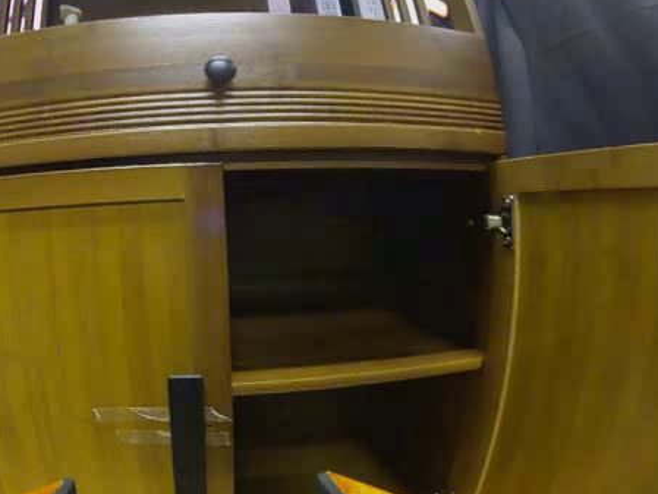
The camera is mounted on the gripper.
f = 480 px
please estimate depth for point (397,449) Approximately 66.8 cm.
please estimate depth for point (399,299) Approximately 68.8 cm.
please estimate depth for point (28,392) Approximately 32.3 cm.
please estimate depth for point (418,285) Approximately 62.2 cm.
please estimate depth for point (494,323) Approximately 43.8 cm.
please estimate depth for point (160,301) Approximately 35.4 cm.
